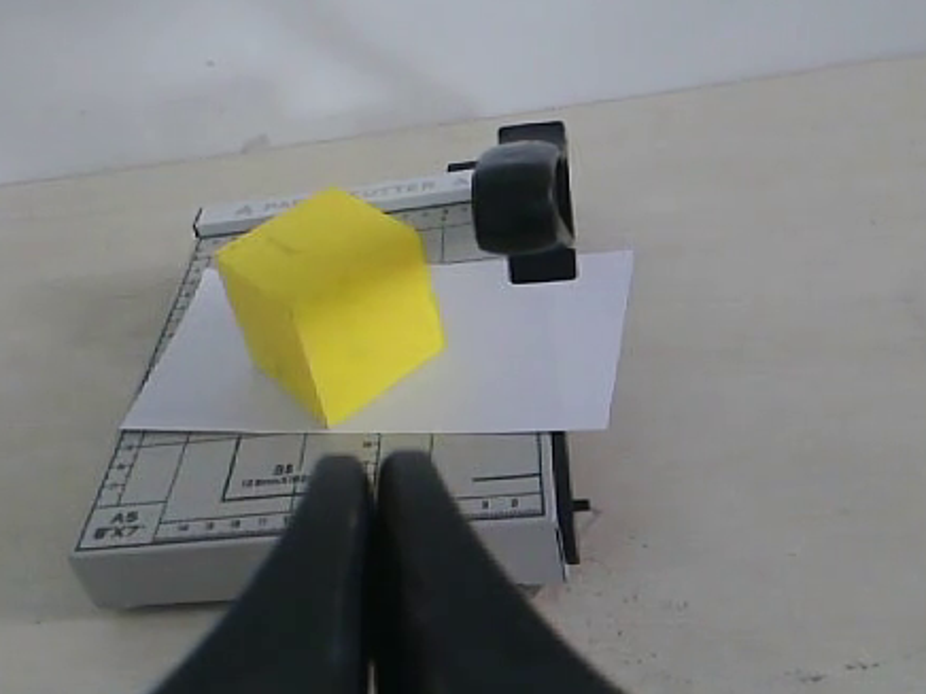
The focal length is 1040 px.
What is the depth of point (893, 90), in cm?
60.3
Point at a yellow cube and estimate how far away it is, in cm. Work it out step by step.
Position in the image: (326, 283)
Edges: (285, 212), (390, 387)
Apparent span = √((390 − 285)² + (387 − 212)²) = 204 px
Physical span ≈ 8.3 cm
Distance from the camera = focal length × physical span / apparent span = 1040 × 8.3 / 204 = 42.3 cm
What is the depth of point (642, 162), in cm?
59.7
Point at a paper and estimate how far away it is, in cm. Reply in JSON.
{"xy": [529, 357], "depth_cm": 42.1}
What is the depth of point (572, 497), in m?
0.406
